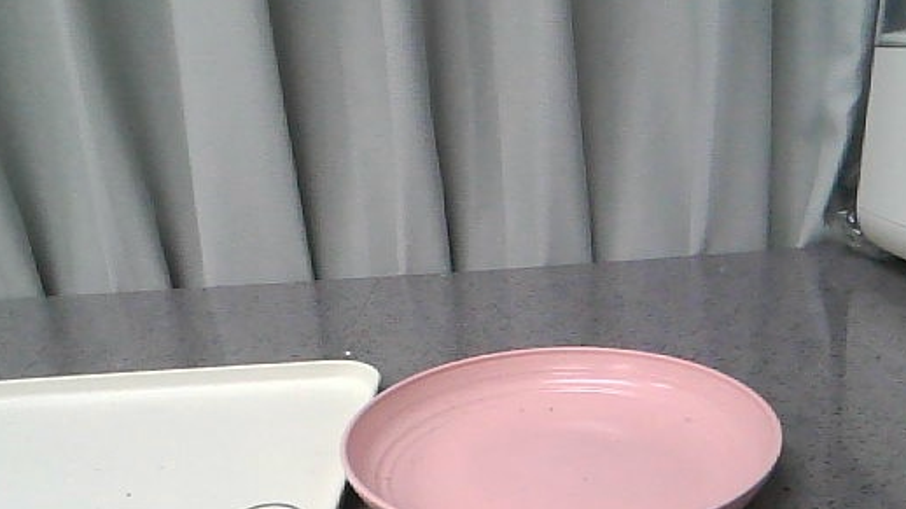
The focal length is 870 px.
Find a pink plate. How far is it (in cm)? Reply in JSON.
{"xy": [625, 453], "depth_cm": 41.4}
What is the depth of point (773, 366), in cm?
52.2
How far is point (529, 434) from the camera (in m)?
0.44
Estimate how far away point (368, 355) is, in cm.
58.9
